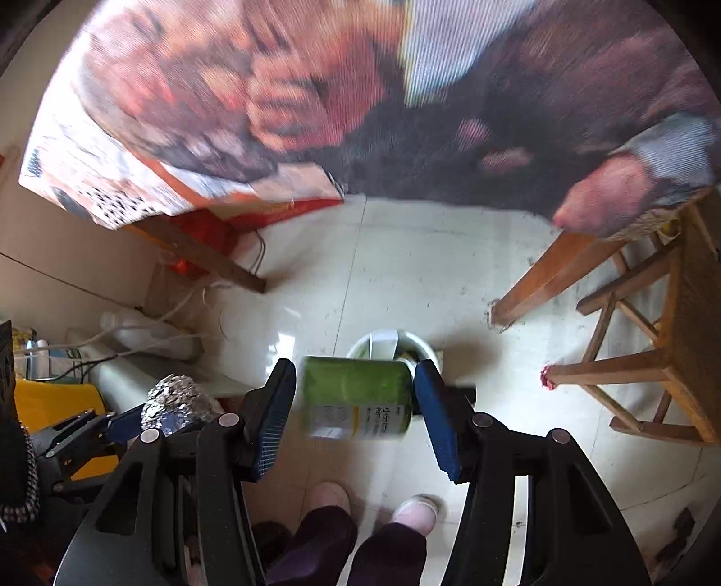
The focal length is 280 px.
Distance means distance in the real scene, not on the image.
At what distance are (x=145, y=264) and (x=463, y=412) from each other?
3.669 feet

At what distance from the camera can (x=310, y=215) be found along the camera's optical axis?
0.844 m

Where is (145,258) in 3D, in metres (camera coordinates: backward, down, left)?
(-0.828, -0.150, 0.774)

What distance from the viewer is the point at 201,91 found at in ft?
0.305

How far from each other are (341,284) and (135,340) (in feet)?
1.984

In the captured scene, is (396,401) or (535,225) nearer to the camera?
(396,401)

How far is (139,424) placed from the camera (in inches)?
5.24

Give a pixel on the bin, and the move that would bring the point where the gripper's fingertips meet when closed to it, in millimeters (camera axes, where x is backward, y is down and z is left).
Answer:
(383, 345), offset (-382, 52, -58)

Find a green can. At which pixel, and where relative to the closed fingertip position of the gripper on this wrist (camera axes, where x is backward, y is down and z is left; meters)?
(358,397), offset (0.031, 0.000, -0.001)

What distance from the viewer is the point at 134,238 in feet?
2.500

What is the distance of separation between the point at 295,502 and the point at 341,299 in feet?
1.988

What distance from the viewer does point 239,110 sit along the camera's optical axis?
10.8 cm

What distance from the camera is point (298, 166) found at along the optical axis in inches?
6.04

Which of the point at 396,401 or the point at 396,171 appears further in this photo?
the point at 396,171

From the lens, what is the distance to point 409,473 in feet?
1.907

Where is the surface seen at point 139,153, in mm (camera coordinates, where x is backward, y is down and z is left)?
(-141, -108, 158)

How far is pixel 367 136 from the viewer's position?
11.9 cm

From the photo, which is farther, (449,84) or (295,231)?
(295,231)

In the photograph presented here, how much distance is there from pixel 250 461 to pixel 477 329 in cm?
66.7
